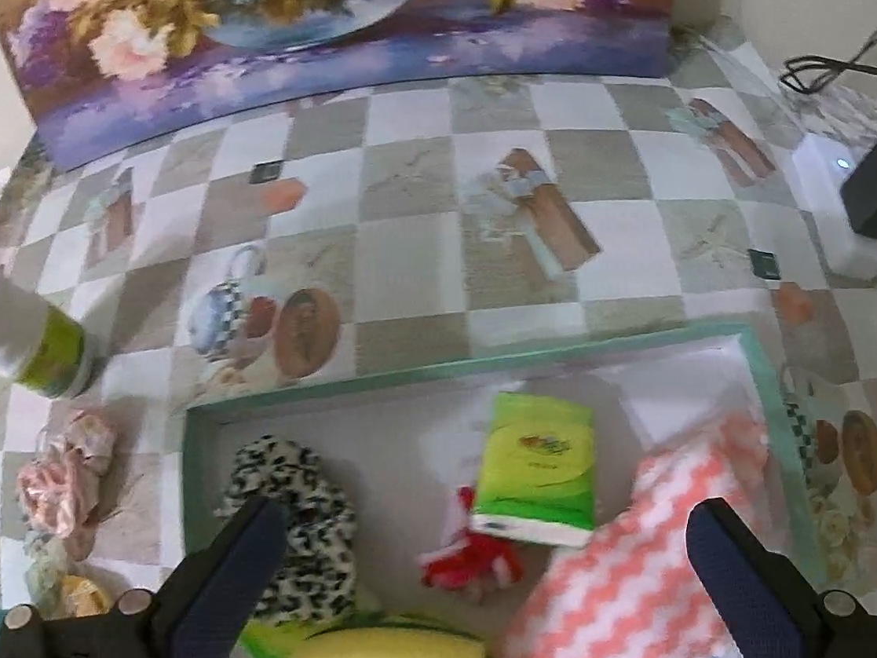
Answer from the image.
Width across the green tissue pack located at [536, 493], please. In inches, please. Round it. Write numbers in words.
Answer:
Two inches.
